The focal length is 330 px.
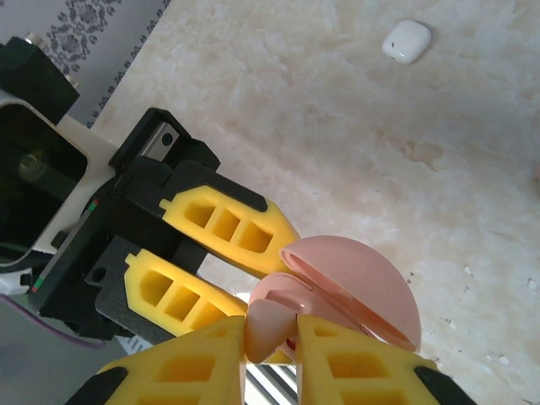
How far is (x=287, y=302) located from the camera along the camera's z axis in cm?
10.3

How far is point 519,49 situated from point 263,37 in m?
0.315

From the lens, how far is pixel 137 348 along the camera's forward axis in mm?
463

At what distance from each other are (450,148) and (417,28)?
0.144 meters

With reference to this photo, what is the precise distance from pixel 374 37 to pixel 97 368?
0.605 metres

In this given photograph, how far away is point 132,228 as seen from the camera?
145 millimetres

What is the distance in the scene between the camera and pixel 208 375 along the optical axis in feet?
0.229

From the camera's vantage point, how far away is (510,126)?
1.083 ft

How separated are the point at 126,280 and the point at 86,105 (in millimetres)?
646

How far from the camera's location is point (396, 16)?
0.404 m

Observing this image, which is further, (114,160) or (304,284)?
(114,160)

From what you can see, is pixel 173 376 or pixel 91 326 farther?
pixel 91 326

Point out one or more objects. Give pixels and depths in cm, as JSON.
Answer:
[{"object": "table", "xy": [338, 126], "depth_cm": 40.6}]

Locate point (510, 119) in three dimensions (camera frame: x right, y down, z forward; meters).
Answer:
(0.242, -0.088, 0.331)

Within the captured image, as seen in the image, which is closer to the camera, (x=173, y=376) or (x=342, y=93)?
(x=173, y=376)

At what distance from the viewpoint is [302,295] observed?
4.06 inches

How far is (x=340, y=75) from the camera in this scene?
1.376ft

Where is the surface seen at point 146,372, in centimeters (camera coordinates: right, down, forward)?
(-2.3, 3.1, 6.2)
